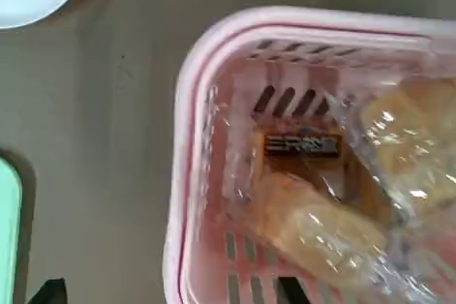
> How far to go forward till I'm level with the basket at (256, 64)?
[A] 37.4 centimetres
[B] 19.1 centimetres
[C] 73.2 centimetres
[B] 19.1 centimetres
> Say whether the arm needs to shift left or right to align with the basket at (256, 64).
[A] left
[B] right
[B] right
